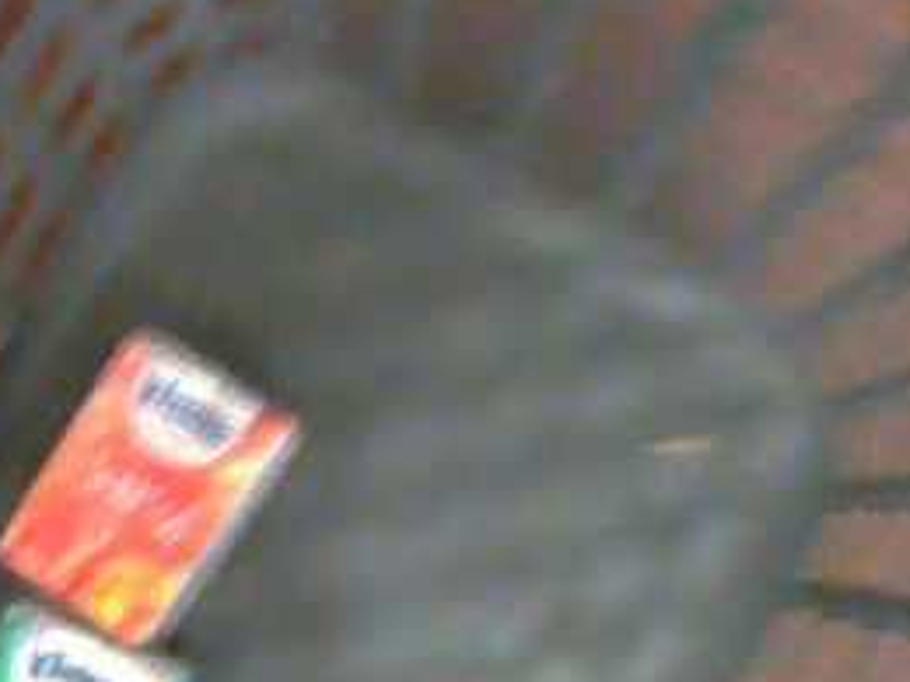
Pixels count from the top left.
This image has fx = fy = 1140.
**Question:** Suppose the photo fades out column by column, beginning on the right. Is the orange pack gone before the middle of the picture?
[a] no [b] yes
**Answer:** [a] no

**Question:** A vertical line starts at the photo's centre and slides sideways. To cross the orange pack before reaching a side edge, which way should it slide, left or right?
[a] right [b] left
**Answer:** [b] left

